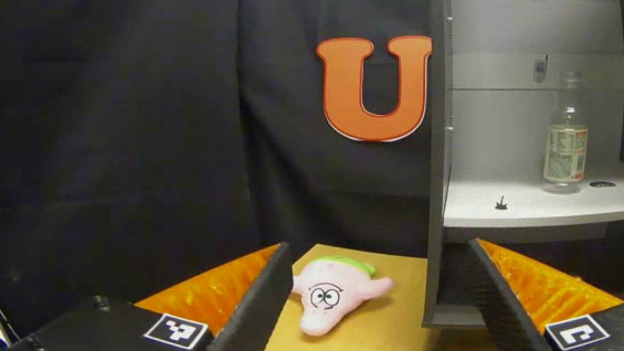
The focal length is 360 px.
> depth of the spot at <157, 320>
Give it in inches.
About 3.6 inches
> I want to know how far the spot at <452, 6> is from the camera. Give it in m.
About 0.523 meters
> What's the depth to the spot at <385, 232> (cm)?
About 88.9 centimeters
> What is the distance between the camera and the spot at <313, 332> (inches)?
About 21.8 inches
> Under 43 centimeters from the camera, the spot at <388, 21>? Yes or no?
No
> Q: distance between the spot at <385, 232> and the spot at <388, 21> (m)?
About 0.604 meters
